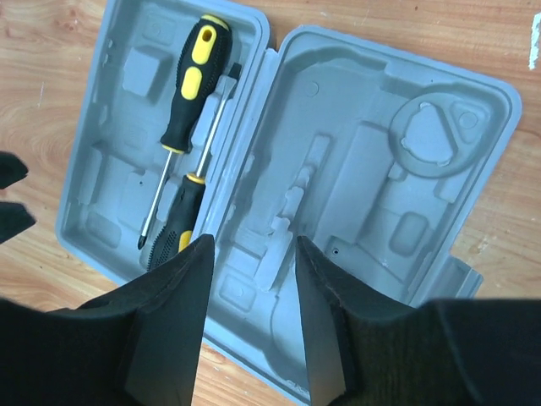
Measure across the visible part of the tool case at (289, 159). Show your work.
Physical size ≈ 20.0 cm
Endpoints: (233, 359), (326, 29)
Size in the image = √((326 − 233)² + (359 − 29)²) = 343 px
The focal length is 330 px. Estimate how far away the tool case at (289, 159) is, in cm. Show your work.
Depth = focal length × physical size ÷ size in the image = 330 × 20.0 ÷ 343 = 19.2 cm
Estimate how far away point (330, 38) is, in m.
0.172
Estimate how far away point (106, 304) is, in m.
0.073
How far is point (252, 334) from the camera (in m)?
0.212
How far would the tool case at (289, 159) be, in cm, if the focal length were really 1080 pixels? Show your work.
Depth = focal length × physical size ÷ size in the image = 1080 × 20.0 ÷ 343 = 63.0 cm
